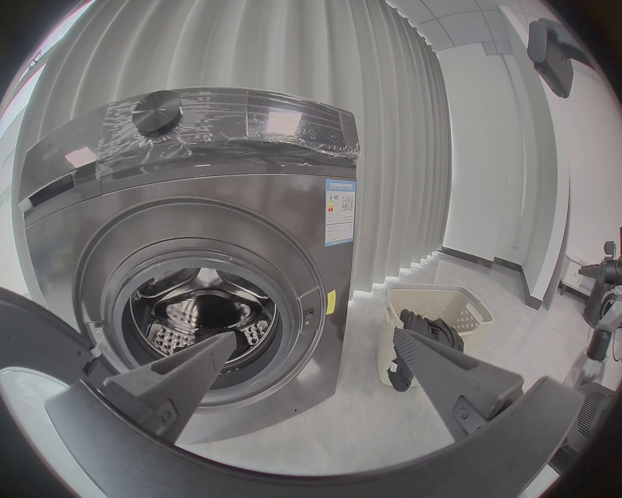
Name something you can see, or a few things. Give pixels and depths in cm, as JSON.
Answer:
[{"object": "steel drum", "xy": [203, 317], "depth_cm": 50.2}]

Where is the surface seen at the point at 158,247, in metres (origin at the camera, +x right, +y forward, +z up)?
(-0.193, 0.168, 0.002)

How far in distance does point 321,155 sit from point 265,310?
1.767ft

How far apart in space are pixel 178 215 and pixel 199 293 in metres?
0.403

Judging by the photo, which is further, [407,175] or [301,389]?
[407,175]

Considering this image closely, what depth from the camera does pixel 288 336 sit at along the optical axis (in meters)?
0.305

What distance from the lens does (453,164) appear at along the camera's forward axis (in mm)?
1600

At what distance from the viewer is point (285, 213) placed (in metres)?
0.233

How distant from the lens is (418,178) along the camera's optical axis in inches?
46.86

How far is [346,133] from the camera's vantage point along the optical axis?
0.779 feet

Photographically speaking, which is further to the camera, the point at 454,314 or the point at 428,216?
the point at 428,216

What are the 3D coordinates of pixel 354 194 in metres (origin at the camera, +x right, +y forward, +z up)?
(0.078, 0.286, 0.097)

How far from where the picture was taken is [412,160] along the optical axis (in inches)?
41.32

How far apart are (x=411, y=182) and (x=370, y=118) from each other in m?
0.568

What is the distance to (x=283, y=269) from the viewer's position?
10.44 inches

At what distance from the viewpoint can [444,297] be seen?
59.0 cm

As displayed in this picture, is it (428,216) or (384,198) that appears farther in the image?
(428,216)

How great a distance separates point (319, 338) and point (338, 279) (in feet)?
0.477
